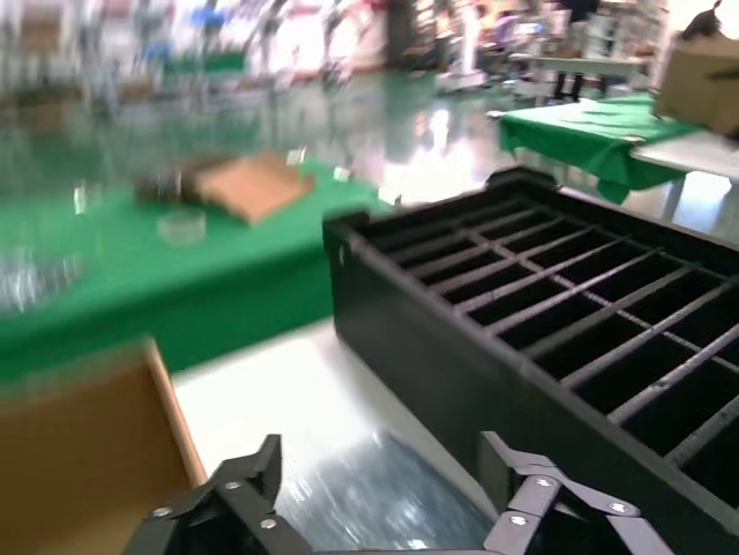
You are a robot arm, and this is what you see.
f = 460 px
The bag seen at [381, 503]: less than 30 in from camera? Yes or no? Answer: yes
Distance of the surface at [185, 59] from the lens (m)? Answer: 5.90 m
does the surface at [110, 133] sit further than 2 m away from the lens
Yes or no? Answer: yes
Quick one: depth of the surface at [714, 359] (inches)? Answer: 14 in
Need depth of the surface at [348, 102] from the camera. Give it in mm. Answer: 6047 mm
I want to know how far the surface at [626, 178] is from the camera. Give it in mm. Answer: 1469 mm
